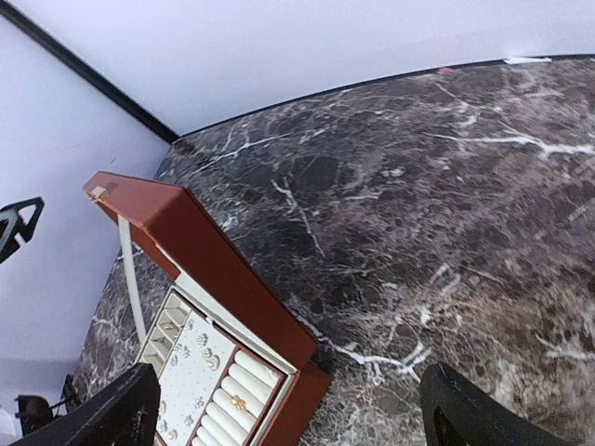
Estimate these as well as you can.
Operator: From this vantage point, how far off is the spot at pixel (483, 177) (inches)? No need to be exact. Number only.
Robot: 11
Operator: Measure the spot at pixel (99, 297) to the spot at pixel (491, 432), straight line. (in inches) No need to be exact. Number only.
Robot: 34
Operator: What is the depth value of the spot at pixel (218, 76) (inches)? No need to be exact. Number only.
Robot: 23
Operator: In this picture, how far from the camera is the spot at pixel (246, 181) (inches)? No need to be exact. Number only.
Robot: 20
